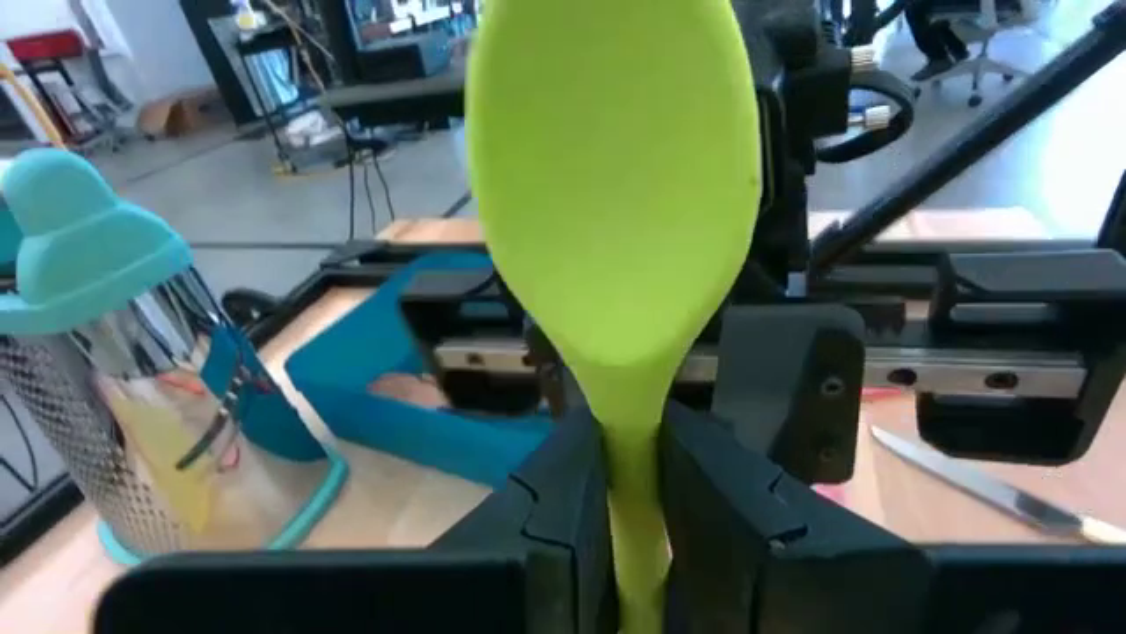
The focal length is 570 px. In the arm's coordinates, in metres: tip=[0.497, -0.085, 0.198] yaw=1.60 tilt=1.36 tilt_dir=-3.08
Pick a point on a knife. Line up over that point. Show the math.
Knife: at (1045, 516)
Going straight down, the gripper lands at: (620, 422)
Error right in the image ≈ 0.209 m
Error up in the image ≈ 0.109 m (as if seen from straight overhead; perspective puts the point's pixel below the landing spot)
Image right, in the arm's axes = (cos(yaw), sin(yaw)) = (cos(1.60), sin(1.60)) = (-0.029, 1.000)
Image up, in the arm's axes = (-sin(yaw), cos(yaw)) = (-1.000, -0.029)
Move = error right × image right + error up × image up = 0.209 × (-0.029, 1.000) + 0.109 × (-1.000, -0.029) = (-0.115, 0.206) m
Goal = tip + move = (0.497, -0.085) + (-0.115, 0.206) = (0.382, 0.121) m
Distance to move = √((-0.115)² + 0.206²) = 0.236 m
Already lined up (within 0.02 m)? 0.236 ≥ 0.02, so no
